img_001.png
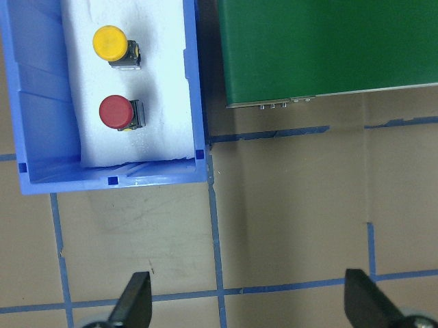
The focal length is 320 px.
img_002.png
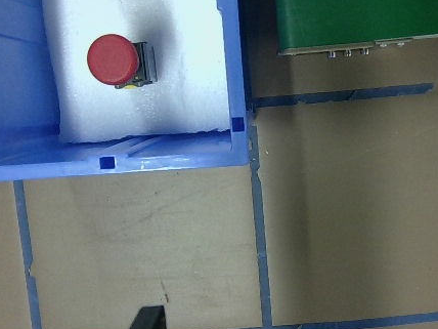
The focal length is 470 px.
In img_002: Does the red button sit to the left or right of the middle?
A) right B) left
B
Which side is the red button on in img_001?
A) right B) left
B
